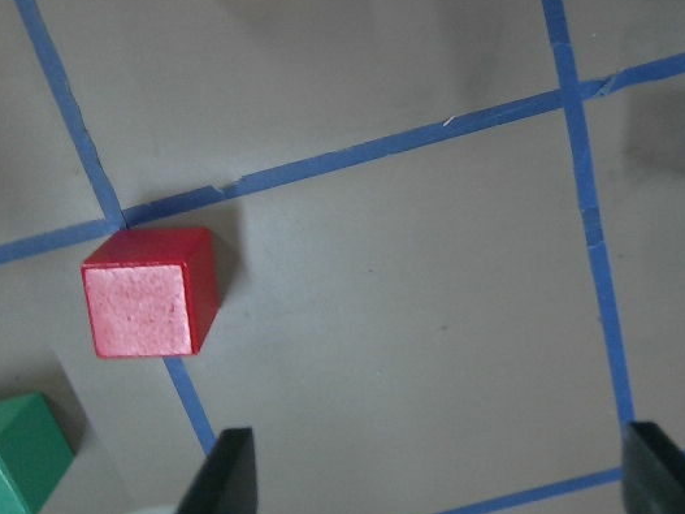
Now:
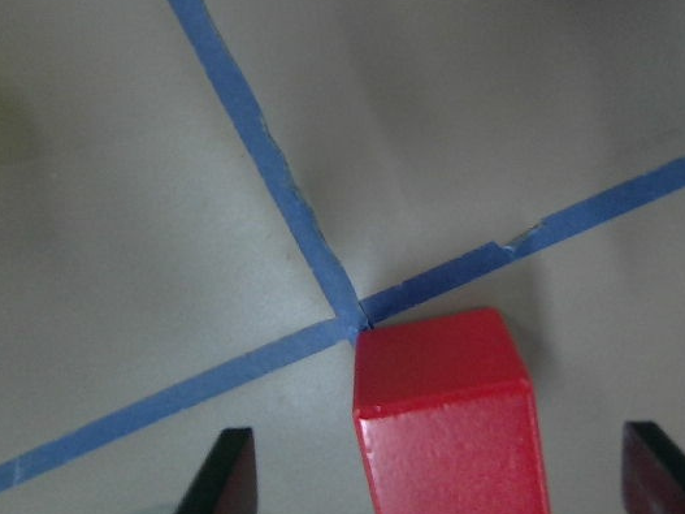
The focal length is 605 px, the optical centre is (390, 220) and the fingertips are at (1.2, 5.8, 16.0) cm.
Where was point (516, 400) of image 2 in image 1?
[180, 270]
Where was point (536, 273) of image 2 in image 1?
[237, 210]
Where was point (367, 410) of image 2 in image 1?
[90, 264]
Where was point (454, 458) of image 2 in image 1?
[139, 302]
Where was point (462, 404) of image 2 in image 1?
[147, 268]
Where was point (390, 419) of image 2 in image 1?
[103, 271]
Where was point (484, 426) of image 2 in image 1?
[159, 284]
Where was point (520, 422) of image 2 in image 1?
[180, 284]
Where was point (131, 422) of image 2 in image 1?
out of view
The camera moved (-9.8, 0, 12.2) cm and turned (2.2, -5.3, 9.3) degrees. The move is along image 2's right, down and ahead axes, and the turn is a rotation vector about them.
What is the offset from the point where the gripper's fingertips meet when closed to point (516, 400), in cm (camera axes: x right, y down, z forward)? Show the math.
In image 1: (180, 270)
Lens distortion: small
With the camera's turn undone = (180, 270) rotated by (-2.2, 5.3, -9.3) degrees = (252, 320)
Shift in x = 252 - 516 = -264 px
Pixels from centre = 252 - 390 = -138 px
Depth = (focal length * move right - pixels from centre * move ahead) / shift = (605 * (-9.8) - (-138) * 12.2) / (-264) = (-5929 - (-1683.6)) / (-264) = -4245.4 / (-264) = 16.1 cm
Right of the camera = (x - centre x) * depth / focal length = (516 - 390) * 16.1 / 605 = 3.4 cm
Down from the camera = (y - centre y) * depth / focal length = (400 - 220) * 16.1 / 605 = 4.8 cm
From the fingertips = (right, down, depth) - fingertips = (3.4, 4.8, 16.1) - (1.2, 5.8, 16.0) = (2.2, -1.0, 0.1) cm
Between the fingers? maybe
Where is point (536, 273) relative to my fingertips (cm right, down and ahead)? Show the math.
In image 1: (237, 210)
Lens distortion: small
With the camera's turn undone = (237, 210) rotated by (-2.2, 5.3, -9.3) degrees = (297, 253)
Shift in x = 297 - 536 = -239 px
Pixels from centre = 297 - 390 = -93 px
Depth = (focal length * move right - pixels from centre * move ahead) / shift = (605 * (-9.8) - (-93) * 12.2) / (-239) = (-5929 - (-1134.6)) / (-239) = -4794.4 / (-239) = 20.1 cm
Right of the camera = (x - centre x) * depth / focal length = (536 - 390) * 20.1 / 605 = 4.9 cm
Down from the camera = (y - centre y) * depth / focal length = (273 - 220) * 20.1 / 605 = 1.8 cm
From the fingertips = (right, down, depth) - fingertips = (4.9, 1.8, 20.1) - (1.2, 5.8, 16.0) = (3.7, -4.0, 4.1) cm
Between the fingers? no
